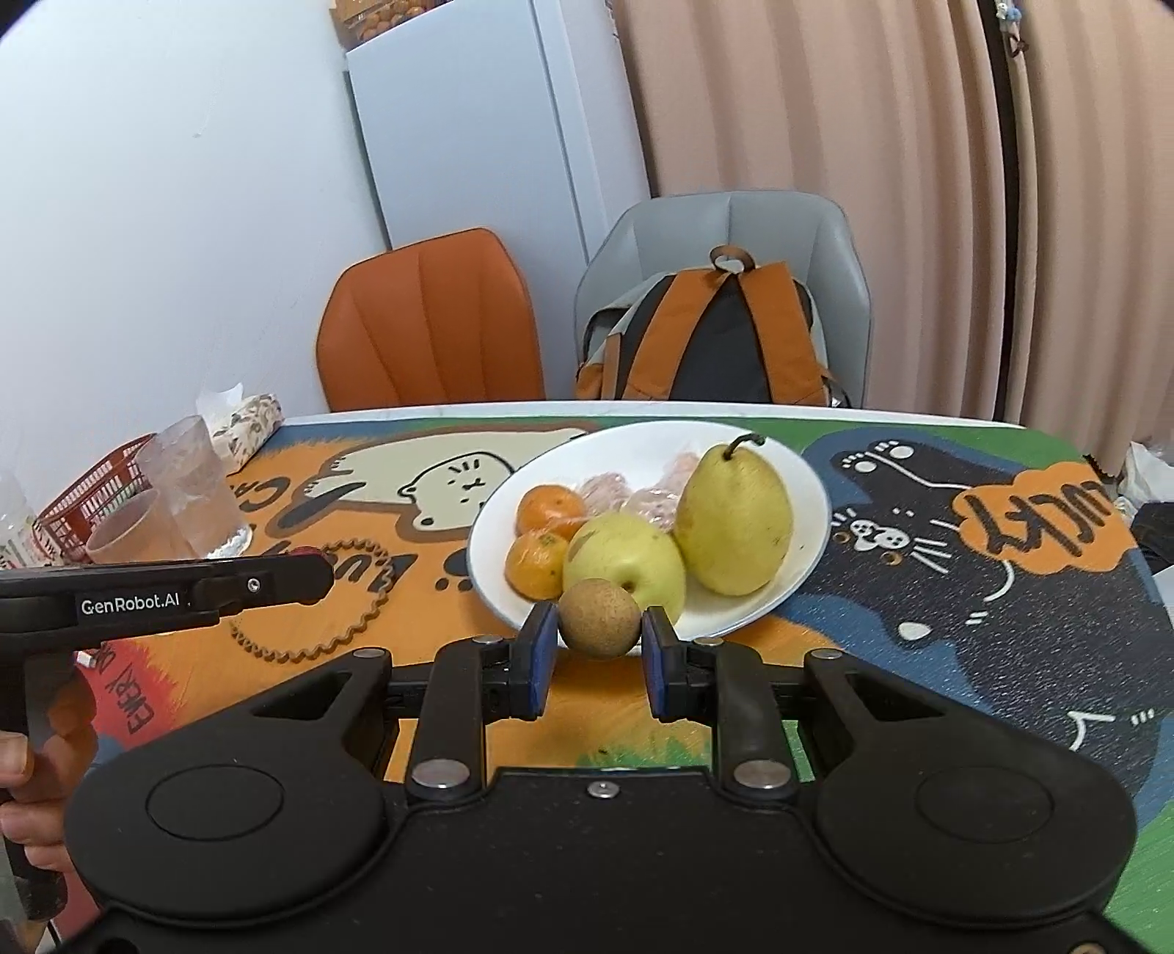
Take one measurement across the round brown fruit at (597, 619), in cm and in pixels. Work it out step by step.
Physical size ≈ 2.1 cm
Edges: (594, 657), (602, 579)
Size in the image = √((602 − 594)² + (657 − 579)²) = 78 px
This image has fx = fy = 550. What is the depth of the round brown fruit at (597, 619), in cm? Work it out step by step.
Depth = focal length × physical size / size in the image = 550 × 2.1 / 78 = 14.8 cm
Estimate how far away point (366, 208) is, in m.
1.10
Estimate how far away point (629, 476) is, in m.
0.38
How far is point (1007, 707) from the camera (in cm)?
19.0
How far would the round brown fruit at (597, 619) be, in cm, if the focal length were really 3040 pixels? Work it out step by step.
Depth = focal length × physical size / size in the image = 3040 × 2.1 / 78 = 81.8 cm
